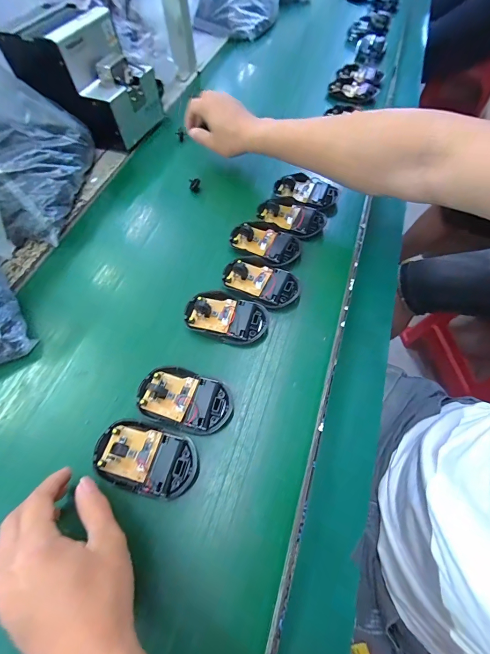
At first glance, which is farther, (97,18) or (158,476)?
(97,18)

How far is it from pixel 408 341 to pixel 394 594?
95.9 cm

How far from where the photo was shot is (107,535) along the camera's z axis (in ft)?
0.689

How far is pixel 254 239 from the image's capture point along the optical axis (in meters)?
0.414

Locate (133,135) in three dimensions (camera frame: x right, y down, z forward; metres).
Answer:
(-0.191, -0.326, 0.530)

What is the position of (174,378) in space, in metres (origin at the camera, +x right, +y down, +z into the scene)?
(-0.073, 0.055, 0.314)

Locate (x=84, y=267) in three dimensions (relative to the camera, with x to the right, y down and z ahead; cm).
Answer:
(-25.4, -9.3, 48.2)

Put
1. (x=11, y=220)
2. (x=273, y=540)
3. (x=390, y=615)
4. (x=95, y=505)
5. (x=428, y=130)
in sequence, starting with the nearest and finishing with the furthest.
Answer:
1. (x=95, y=505)
2. (x=273, y=540)
3. (x=428, y=130)
4. (x=390, y=615)
5. (x=11, y=220)

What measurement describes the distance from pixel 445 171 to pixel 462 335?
3.659 feet

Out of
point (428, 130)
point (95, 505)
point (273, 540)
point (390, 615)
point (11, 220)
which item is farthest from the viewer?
point (11, 220)

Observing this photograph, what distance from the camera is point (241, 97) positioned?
2.880 ft

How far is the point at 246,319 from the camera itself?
13.53 inches

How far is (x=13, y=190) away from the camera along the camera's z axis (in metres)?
0.414

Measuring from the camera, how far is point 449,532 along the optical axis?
26.8cm

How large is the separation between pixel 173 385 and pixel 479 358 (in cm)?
128.4

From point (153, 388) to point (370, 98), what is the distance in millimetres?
662

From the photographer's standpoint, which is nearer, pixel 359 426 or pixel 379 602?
pixel 359 426

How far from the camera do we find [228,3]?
78.2cm

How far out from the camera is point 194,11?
0.784 meters

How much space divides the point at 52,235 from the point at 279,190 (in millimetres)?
331

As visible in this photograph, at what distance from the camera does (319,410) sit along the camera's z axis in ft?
1.012

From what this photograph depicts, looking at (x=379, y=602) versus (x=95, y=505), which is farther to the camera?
(x=379, y=602)

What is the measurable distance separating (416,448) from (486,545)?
0.155 m
